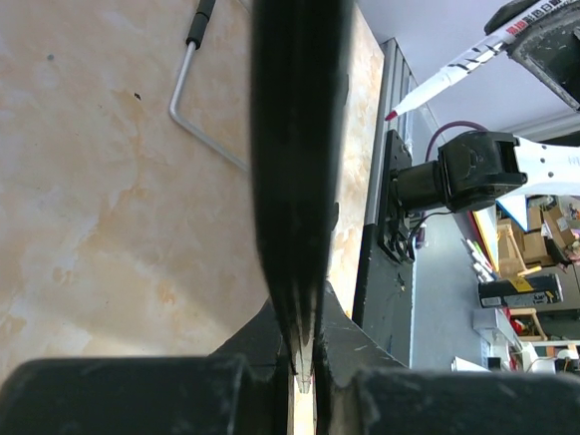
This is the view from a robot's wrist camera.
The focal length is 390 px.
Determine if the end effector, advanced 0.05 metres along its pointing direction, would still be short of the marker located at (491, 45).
yes
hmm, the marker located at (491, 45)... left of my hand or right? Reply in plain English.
To bring the tool in line with the marker located at (491, 45), nudge it right.
